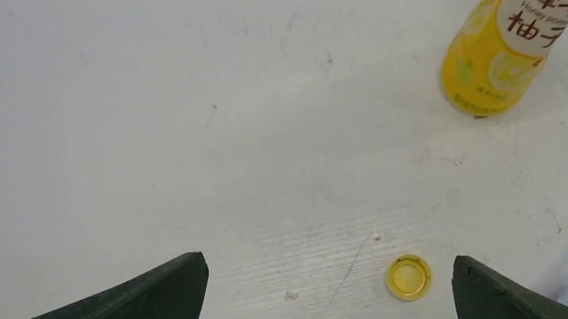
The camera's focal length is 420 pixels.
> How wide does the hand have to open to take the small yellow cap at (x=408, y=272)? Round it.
Approximately 3 cm.
